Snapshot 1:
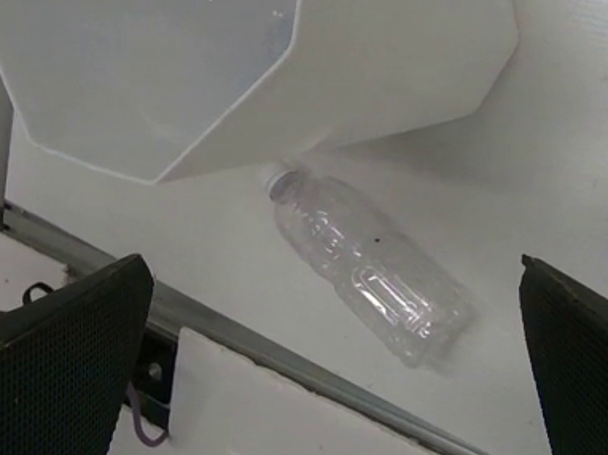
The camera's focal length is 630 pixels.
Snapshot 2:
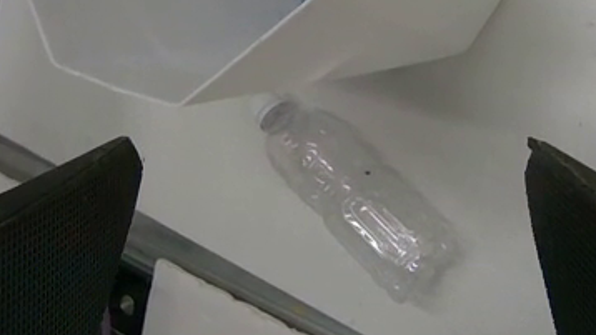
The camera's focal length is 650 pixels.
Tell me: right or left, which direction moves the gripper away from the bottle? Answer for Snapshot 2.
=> Left.
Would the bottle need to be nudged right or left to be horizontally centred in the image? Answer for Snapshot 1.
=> Left.
